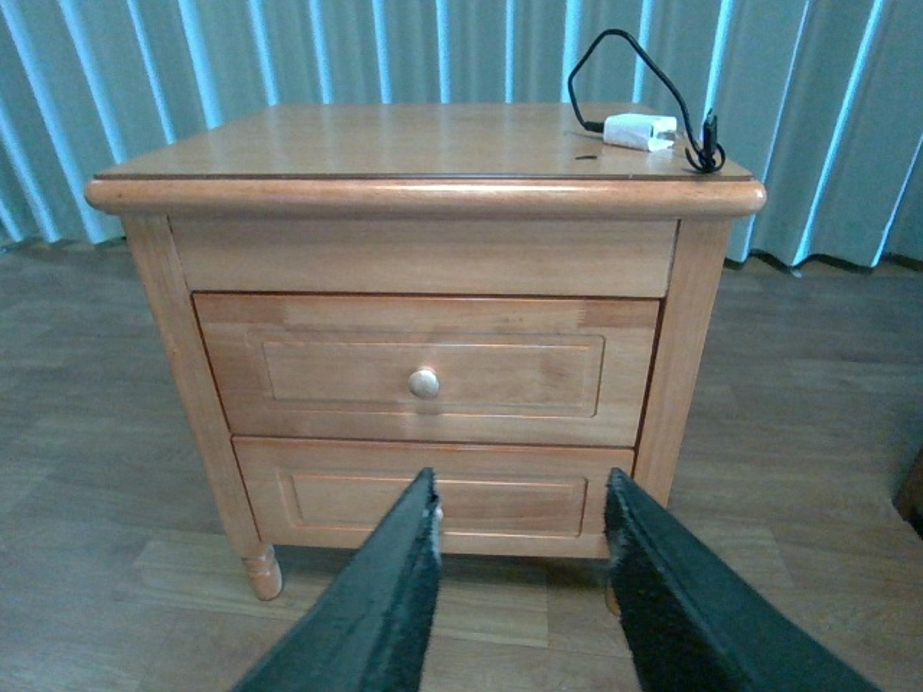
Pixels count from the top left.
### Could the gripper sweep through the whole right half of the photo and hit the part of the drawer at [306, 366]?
no

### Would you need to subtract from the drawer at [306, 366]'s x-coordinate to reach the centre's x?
no

